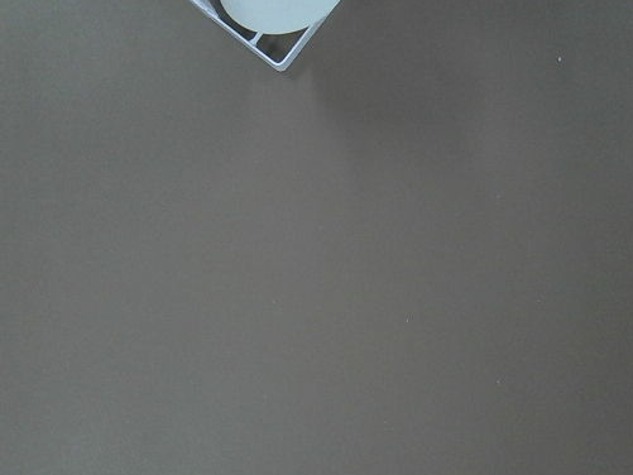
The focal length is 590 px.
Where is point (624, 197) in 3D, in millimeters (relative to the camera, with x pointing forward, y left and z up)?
(396, -205, 26)

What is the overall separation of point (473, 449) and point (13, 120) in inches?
15.83

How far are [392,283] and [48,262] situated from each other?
0.814ft

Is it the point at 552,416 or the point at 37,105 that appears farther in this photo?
the point at 37,105

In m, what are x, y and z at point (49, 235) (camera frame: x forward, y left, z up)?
(0.424, 0.194, 0.001)

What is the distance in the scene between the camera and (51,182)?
16.69 inches

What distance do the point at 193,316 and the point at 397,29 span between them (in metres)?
0.244

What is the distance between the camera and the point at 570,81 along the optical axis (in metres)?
0.399

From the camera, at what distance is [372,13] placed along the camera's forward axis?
409mm

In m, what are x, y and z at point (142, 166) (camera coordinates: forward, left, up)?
(0.419, 0.125, 0.051)

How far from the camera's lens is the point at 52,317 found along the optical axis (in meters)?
0.423

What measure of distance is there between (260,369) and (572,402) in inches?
8.40

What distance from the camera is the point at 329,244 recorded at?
40.9 cm

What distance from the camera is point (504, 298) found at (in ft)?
1.314

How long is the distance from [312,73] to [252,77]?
43 mm

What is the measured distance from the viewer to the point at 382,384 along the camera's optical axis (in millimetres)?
406

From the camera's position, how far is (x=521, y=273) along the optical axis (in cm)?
40.0

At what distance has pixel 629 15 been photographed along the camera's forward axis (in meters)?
0.397

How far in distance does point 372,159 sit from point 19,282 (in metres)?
0.270
